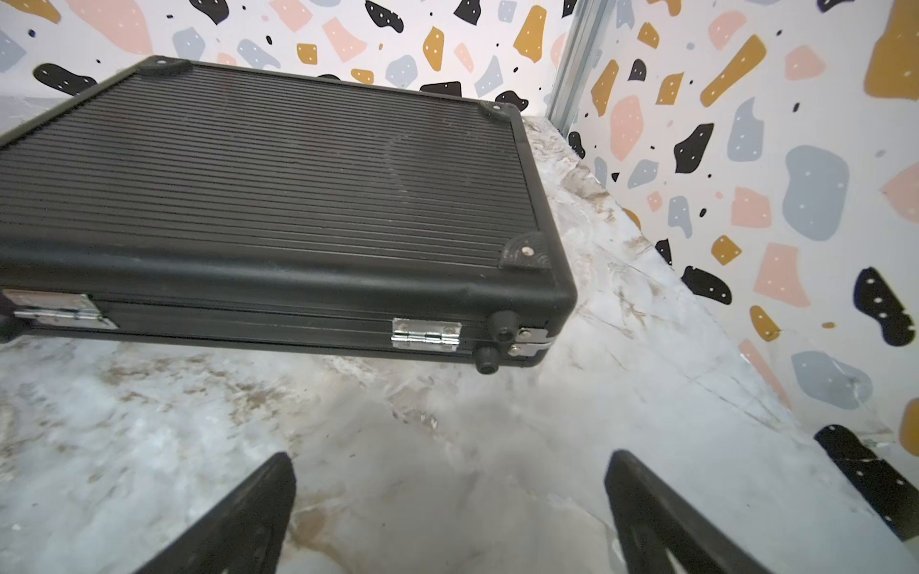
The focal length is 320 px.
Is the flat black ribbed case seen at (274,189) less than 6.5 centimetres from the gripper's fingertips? no
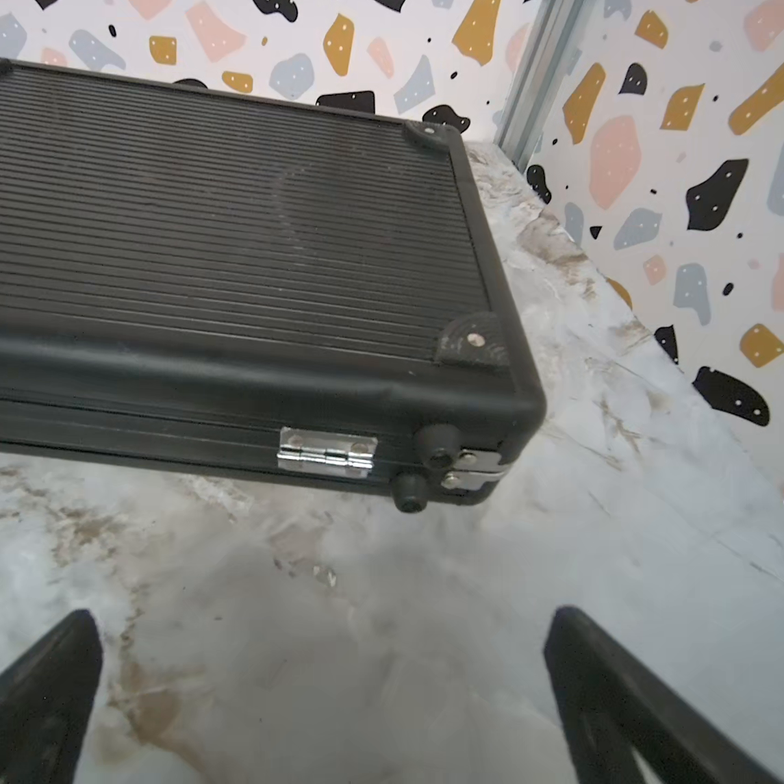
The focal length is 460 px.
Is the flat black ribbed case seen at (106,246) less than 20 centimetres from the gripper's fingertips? yes
